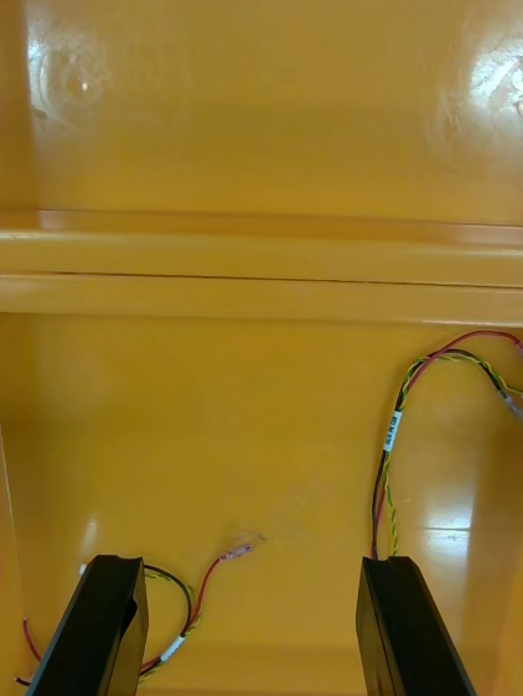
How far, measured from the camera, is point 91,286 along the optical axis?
17.8 cm

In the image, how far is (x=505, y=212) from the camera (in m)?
0.235

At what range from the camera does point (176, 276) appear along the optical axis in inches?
7.00

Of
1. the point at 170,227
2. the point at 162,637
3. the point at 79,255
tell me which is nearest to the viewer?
the point at 79,255

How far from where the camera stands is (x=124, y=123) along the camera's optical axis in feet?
0.718

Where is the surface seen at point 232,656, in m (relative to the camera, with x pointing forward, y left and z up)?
(0.315, 0.019, -0.198)

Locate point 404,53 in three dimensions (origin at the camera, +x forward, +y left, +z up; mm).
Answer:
(212, -63, 131)

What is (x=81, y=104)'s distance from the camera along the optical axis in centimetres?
21.6

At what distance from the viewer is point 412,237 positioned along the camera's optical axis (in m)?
0.197

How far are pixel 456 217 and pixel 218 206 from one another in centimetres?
11.5

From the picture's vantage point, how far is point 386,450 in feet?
0.869

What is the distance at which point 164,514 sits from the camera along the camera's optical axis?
0.282 meters

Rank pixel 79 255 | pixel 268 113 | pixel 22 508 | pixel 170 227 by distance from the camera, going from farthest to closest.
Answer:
pixel 22 508 → pixel 268 113 → pixel 170 227 → pixel 79 255

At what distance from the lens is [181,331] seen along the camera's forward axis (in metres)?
0.250

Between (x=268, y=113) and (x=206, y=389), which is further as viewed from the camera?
(x=206, y=389)

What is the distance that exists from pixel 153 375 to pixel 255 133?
131 mm

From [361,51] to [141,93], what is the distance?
99mm

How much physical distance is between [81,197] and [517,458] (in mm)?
268

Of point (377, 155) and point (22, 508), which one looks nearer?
point (377, 155)

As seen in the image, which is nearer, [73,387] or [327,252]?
[327,252]

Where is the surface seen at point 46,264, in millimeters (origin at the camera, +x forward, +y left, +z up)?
(176, 78, 31)

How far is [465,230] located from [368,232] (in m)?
0.049

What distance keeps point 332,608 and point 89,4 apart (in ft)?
1.135
